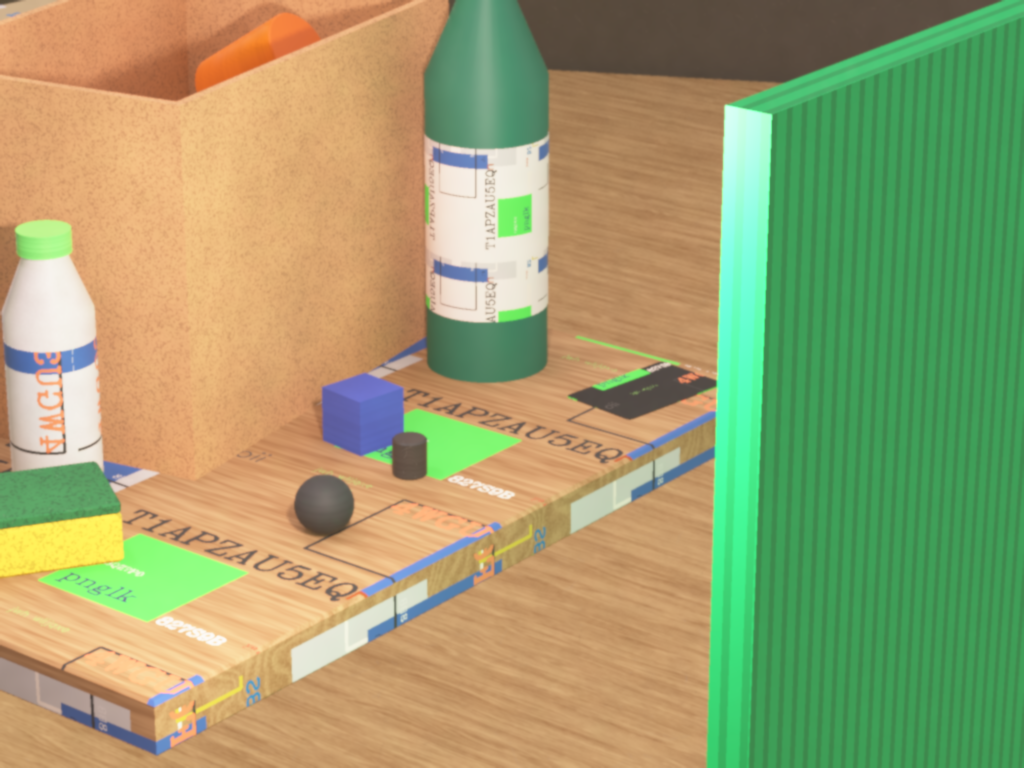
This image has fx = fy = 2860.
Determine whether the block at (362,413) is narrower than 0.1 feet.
No.

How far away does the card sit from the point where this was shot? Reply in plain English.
Around 5.8 feet.

